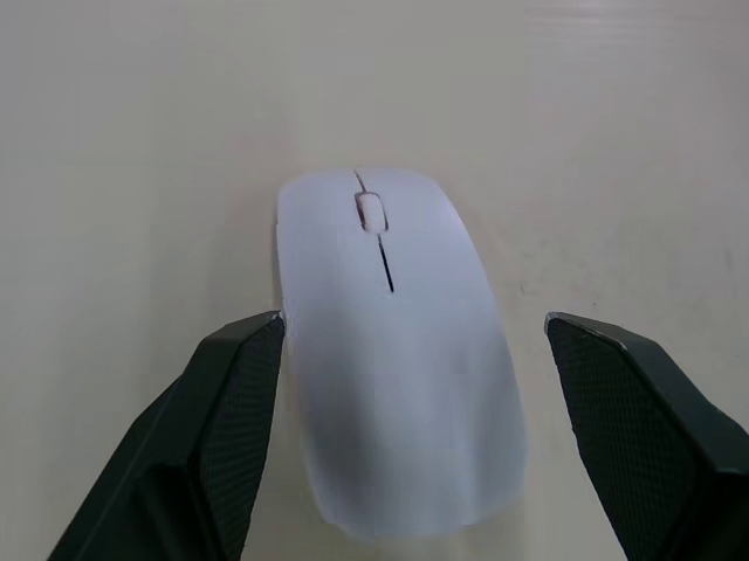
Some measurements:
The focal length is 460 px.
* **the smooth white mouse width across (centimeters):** 5.0
